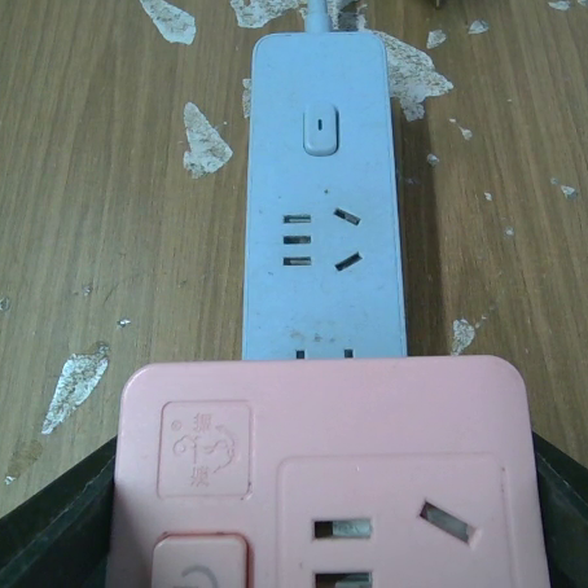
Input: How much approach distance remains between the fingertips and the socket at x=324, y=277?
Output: about 0.052 m
